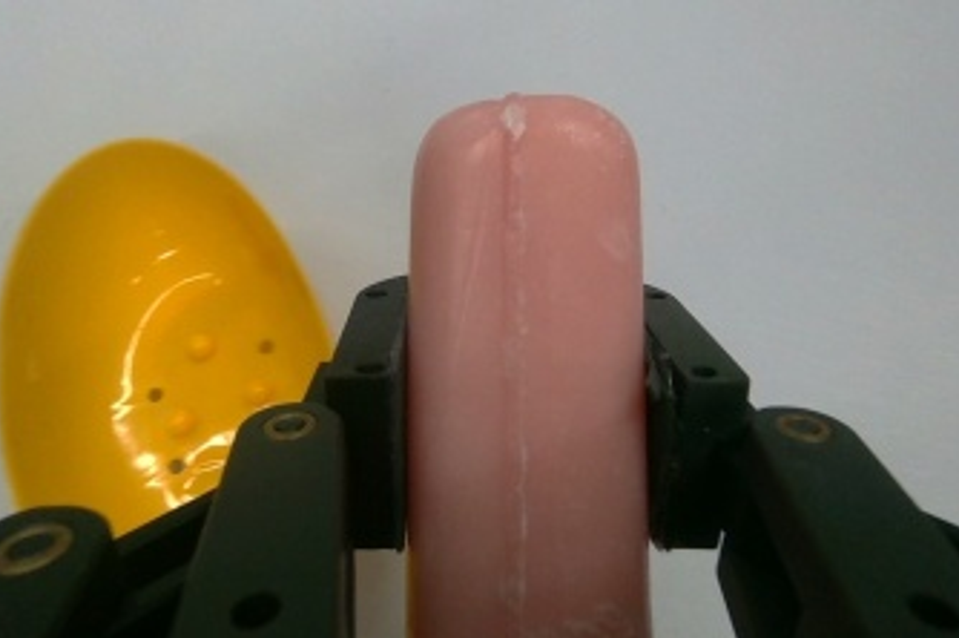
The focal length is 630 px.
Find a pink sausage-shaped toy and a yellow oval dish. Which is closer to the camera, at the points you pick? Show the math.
Pink sausage-shaped toy: at (526, 504), depth ≈ 7.6 cm
Yellow oval dish: at (165, 334), depth ≈ 16.7 cm
Compare the depths: 7.6 < 16.7
Closer to the camera: pink sausage-shaped toy
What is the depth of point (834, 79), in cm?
23.5
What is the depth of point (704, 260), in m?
0.211
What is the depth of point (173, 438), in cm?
16.3
